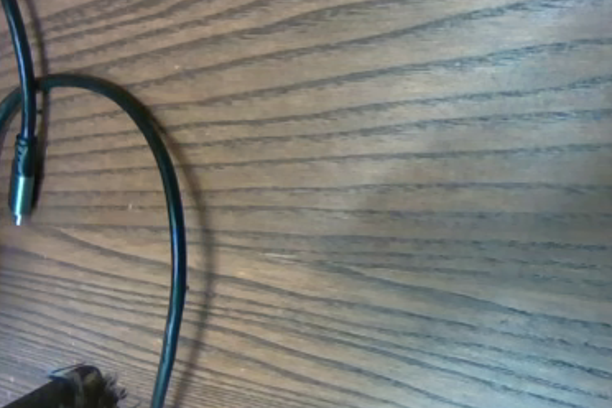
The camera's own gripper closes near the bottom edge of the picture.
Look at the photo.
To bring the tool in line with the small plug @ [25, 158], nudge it left.
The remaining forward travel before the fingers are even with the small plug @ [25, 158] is 134 millimetres.
